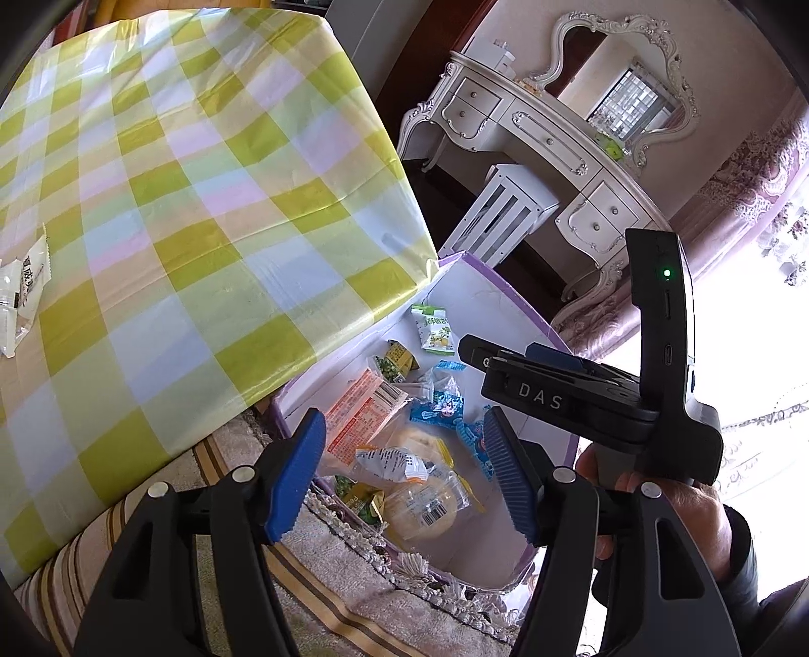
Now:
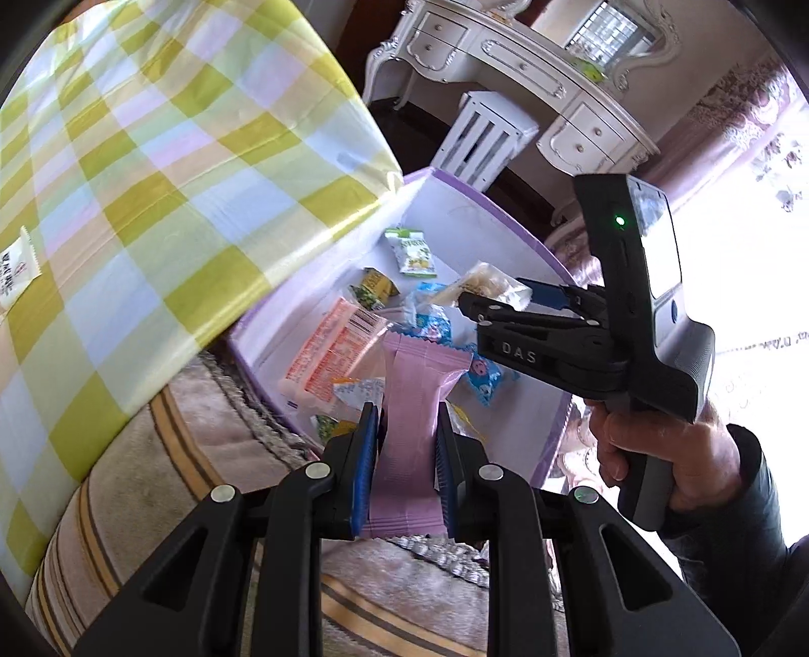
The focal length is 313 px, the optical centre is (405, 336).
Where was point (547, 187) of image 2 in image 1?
[561, 263]
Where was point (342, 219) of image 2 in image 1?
[383, 302]
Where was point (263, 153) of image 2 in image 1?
[314, 222]
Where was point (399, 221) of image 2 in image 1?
[424, 297]
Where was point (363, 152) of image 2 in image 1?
[406, 236]
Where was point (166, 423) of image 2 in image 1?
[213, 474]
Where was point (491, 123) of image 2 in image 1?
[514, 197]
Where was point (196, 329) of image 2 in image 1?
[245, 389]
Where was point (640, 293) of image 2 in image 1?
moved
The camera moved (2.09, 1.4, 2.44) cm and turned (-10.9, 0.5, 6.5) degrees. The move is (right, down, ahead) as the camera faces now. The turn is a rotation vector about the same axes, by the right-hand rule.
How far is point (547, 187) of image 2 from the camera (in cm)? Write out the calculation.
Same point in image 1: (561, 263)
Lens distortion: too large to triangulate
Estimated depth ≈ 148.0 cm
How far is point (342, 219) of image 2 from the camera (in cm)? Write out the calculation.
Same point in image 1: (383, 302)
Lens distortion: too large to triangulate
Estimated depth ≈ 20.8 cm
